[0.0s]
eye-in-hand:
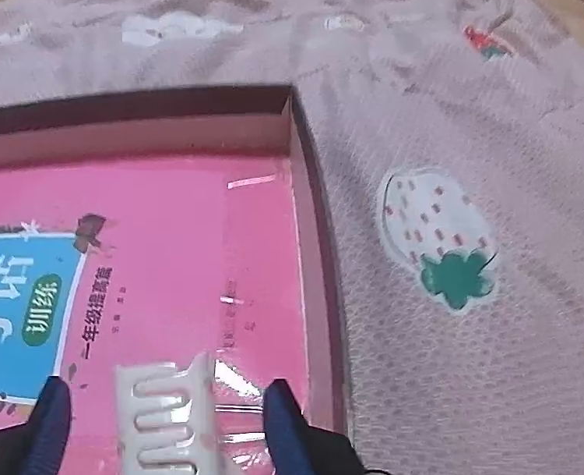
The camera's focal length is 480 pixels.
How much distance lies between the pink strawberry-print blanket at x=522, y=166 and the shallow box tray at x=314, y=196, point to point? 13.1 cm
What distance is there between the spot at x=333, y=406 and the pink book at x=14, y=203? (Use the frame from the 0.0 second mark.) 19.1 cm
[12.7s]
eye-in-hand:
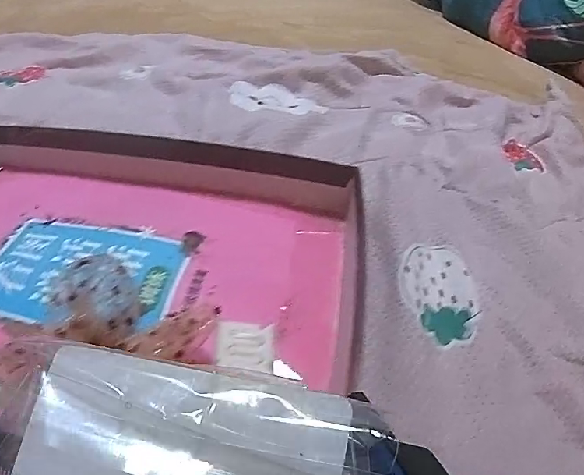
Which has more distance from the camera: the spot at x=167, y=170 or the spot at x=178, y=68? The spot at x=178, y=68
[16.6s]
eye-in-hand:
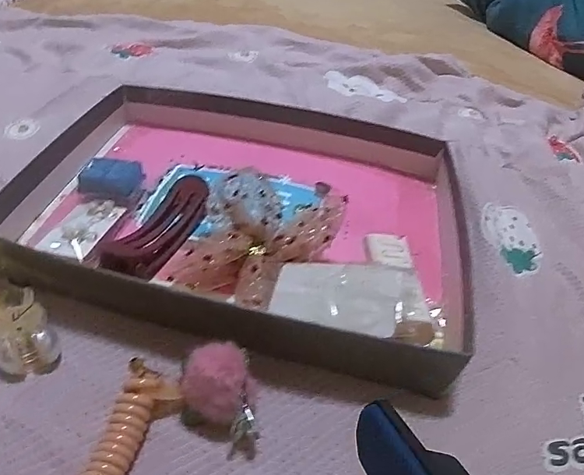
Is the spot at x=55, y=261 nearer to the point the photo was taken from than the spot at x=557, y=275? Yes
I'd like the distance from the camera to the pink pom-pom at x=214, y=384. 20.9 cm
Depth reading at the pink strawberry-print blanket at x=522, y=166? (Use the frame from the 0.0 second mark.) 23.9 cm
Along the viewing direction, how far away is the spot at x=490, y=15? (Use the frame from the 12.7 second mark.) 89.5 cm
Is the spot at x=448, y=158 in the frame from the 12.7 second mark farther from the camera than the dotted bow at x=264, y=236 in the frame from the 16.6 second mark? Yes
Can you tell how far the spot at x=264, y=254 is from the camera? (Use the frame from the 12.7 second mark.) 30.0 cm
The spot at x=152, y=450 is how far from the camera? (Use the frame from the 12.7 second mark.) 8.8 cm
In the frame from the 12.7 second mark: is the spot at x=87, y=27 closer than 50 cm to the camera No
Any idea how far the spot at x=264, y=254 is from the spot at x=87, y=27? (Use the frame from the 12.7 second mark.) 60.5 cm
